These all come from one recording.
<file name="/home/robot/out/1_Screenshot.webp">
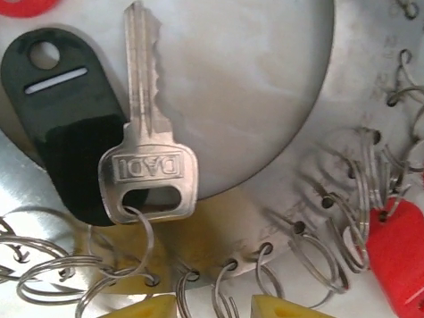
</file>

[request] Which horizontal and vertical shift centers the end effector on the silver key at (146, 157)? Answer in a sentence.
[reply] The offset is 1.7 centimeters to the left and 3.9 centimeters up.
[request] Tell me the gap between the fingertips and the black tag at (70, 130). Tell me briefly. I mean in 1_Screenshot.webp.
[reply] Around 5.9 centimeters, I'd say.
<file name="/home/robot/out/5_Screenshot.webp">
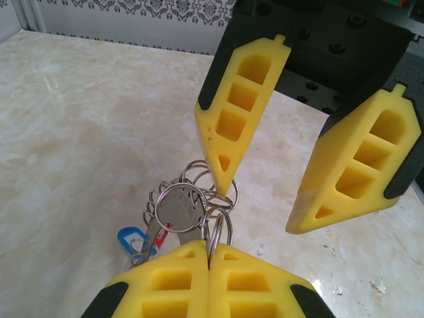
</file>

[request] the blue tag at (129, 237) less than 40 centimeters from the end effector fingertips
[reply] yes
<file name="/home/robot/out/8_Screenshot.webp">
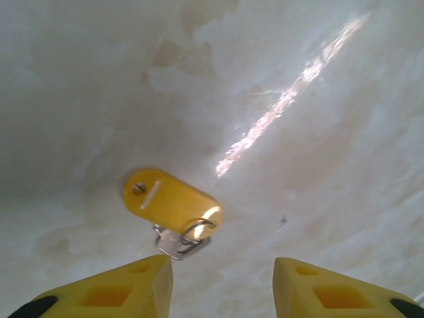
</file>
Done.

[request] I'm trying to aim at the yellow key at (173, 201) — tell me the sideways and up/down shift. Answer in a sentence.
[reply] I'd say 2.2 centimeters to the left and 0.5 centimeters up.
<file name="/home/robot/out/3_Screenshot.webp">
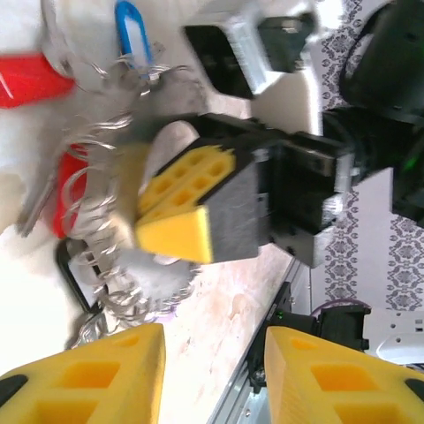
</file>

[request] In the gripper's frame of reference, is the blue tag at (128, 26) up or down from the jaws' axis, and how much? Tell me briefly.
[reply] Target offset 8.3 centimeters up.
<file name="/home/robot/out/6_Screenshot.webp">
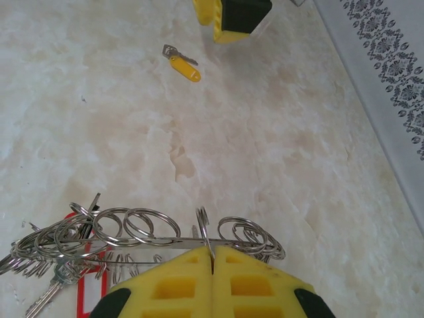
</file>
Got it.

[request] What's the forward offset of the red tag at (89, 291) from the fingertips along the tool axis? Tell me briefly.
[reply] The red tag at (89, 291): 7.7 centimeters.
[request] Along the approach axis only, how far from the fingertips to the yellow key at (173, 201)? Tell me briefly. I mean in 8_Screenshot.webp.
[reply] 3.5 centimeters more.
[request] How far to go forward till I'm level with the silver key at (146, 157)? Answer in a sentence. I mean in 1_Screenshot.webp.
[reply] That'd be 1.3 centimeters.
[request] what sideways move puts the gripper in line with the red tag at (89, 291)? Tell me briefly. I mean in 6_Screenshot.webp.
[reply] Something like 10.2 centimeters to the left.
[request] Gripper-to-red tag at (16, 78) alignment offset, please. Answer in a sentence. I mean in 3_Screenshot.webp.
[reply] That's 8.6 centimeters to the left and 6.0 centimeters up.
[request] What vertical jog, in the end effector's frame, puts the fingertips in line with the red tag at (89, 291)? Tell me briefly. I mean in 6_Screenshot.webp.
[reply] Roughly 11.8 centimeters down.
